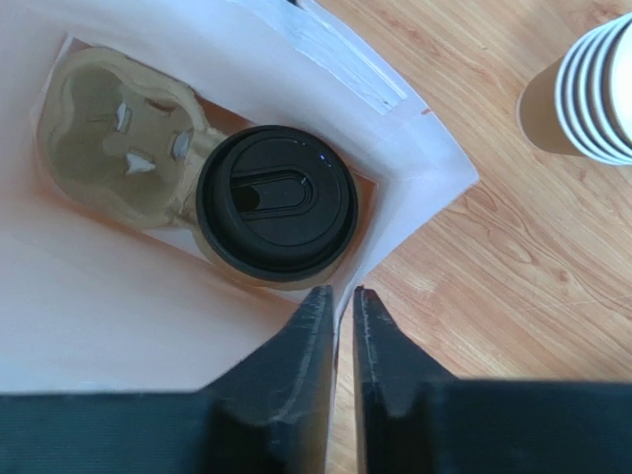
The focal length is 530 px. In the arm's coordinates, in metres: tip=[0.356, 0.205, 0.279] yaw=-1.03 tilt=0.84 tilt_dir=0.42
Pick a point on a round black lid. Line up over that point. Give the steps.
Round black lid: at (274, 188)
Going straight down, the gripper lands at: (309, 258)
Error right in the image ~ -0.018 m
Error up in the image ~ 0.036 m
Image right, in the arm's axes = (cos(yaw), sin(yaw)) = (cos(-1.03), sin(-1.03)) = (0.515, -0.857)
Image up, in the arm's axes = (-sin(yaw), cos(yaw)) = (0.857, 0.515)
Move = error right * image right + error up * image up = -0.018 * (0.515, -0.857) + 0.036 * (0.857, 0.515) = (0.022, 0.034) m
New position = tip + move = (0.356, 0.205) + (0.022, 0.034) = (0.378, 0.239) m
Distance to move = sqrt(0.022**2 + 0.034**2) = 0.040 m
Already lined up (within 0.02 m)? 0.040 >= 0.02, so no
